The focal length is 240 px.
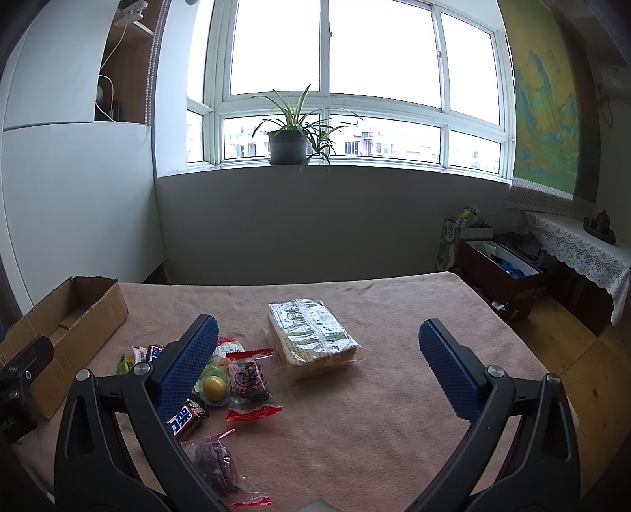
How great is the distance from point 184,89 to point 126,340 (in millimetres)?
1070

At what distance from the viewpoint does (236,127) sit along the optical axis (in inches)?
53.85

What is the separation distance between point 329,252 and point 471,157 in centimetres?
152.6

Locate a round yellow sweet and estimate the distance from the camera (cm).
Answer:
[214, 388], 19.7 cm

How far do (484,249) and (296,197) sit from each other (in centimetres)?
70.7

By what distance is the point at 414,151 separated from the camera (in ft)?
4.96

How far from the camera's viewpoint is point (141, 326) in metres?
0.29

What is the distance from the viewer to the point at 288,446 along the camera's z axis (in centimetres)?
15.9

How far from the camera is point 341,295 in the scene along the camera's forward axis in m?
0.39

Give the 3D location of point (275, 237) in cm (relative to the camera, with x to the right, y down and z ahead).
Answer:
(-14.3, -4.0, 83.8)

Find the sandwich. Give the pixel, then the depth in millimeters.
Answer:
[311,334], 258 millimeters

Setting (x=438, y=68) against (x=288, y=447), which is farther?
(x=438, y=68)

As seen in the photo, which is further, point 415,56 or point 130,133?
point 415,56

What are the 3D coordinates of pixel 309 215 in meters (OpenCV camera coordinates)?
(-0.024, -0.114, 0.823)

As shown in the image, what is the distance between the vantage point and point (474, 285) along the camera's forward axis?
706mm

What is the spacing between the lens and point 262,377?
0.21 m

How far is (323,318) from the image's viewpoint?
28.9 centimetres

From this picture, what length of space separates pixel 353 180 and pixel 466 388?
789 mm

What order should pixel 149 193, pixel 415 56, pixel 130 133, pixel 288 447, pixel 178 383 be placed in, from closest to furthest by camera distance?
pixel 178 383, pixel 288 447, pixel 130 133, pixel 149 193, pixel 415 56
